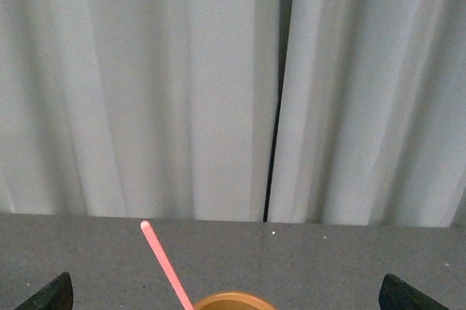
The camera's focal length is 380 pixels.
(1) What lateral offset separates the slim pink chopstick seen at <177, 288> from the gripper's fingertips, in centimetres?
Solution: For the slim pink chopstick seen at <177, 288>: 1.7 cm to the left.
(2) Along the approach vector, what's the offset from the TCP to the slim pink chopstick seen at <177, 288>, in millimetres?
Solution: 130 mm ahead.
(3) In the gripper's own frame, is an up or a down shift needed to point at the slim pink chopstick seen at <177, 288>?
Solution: For pointing at the slim pink chopstick seen at <177, 288>, the required vertical shift in the gripper's own frame is down.
